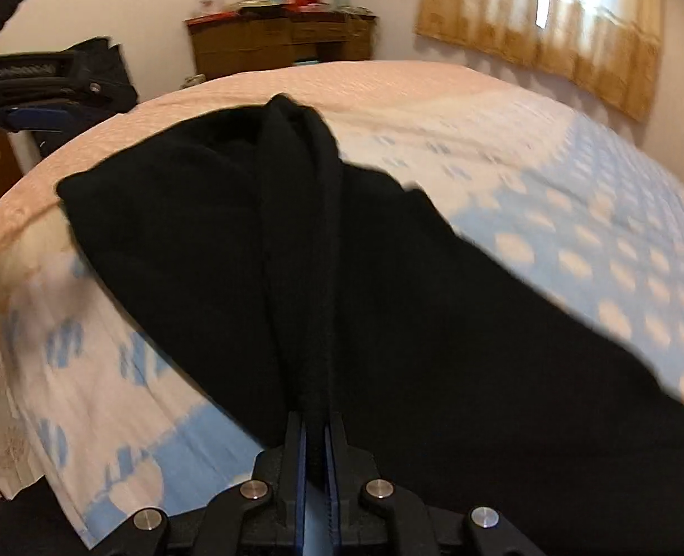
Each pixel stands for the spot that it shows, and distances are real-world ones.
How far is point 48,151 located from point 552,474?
81.05 inches

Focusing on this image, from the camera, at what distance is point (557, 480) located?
0.11m

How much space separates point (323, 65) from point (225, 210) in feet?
2.92

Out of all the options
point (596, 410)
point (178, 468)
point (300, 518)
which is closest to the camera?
point (300, 518)

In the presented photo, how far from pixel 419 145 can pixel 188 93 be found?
492 millimetres

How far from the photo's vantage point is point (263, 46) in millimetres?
1549

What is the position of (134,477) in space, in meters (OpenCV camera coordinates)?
(-0.083, 0.077, 0.101)

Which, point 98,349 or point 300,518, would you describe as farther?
point 98,349

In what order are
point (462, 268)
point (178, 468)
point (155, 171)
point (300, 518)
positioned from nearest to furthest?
point (300, 518)
point (178, 468)
point (462, 268)
point (155, 171)

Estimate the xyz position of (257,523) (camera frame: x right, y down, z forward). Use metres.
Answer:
(-0.018, 0.053, 0.059)

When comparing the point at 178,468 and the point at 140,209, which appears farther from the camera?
the point at 140,209

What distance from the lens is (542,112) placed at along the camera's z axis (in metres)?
0.84

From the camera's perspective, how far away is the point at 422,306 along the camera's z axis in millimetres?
170

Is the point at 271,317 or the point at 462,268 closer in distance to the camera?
the point at 271,317

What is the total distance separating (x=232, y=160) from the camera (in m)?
0.26

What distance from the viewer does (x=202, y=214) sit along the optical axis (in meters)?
0.21

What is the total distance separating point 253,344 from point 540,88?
2267mm

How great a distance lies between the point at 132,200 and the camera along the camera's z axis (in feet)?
0.72

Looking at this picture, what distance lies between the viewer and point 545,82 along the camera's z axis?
1549mm

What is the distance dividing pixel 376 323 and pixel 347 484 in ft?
0.31

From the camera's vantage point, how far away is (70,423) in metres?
0.11

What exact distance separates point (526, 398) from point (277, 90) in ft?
2.17

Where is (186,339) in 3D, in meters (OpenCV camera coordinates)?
(-0.073, 0.028, 0.148)
